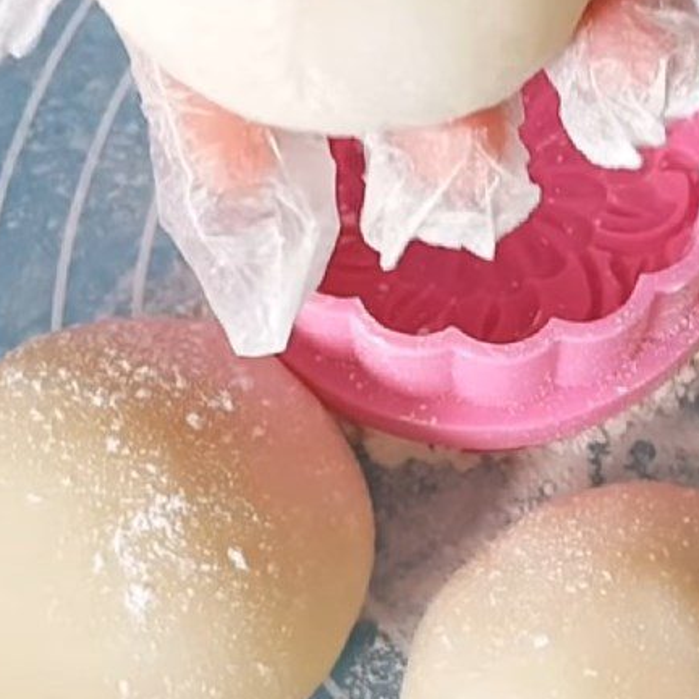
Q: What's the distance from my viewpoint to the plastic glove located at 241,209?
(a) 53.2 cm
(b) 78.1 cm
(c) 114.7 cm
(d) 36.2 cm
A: d
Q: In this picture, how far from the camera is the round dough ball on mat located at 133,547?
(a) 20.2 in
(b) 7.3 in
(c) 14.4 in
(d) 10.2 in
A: c
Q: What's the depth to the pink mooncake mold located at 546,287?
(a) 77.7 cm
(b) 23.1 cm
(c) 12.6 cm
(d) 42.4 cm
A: d
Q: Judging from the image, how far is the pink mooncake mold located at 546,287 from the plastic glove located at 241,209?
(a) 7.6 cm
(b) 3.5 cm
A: a
